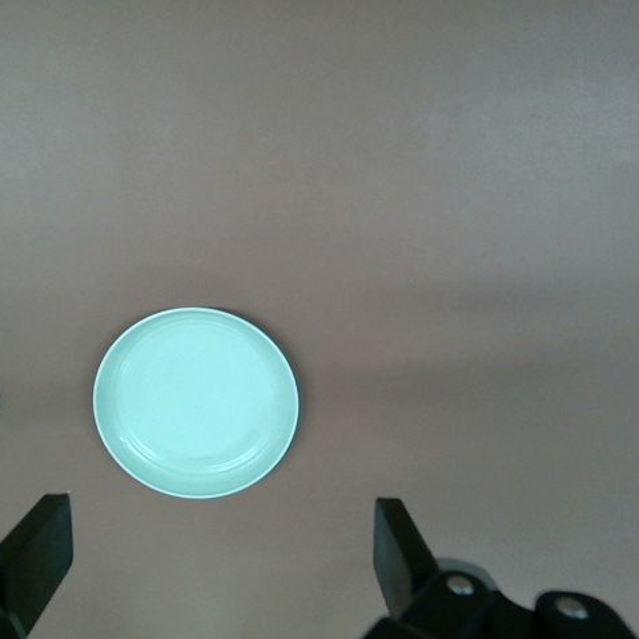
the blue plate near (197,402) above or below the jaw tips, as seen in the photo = above
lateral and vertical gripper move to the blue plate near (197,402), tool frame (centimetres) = left 5.0; down 6.3
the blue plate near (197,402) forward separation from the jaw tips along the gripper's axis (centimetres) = 35.1
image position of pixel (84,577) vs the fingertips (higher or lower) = lower
